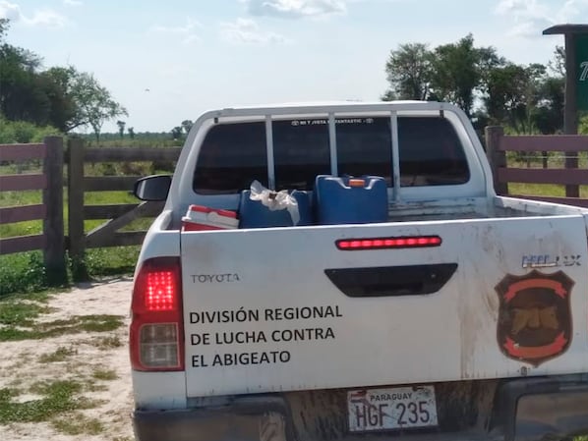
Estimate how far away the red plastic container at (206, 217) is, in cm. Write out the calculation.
Endpoints: (181, 218), (238, 218)
Physical span: about 27.8 cm
Span in the image = 238 - 181 = 57 px
Focal length: about 1000 px
Depth = focal length * physical span / span in the image = 1000 * 27.8 / 57 = 487.7 cm
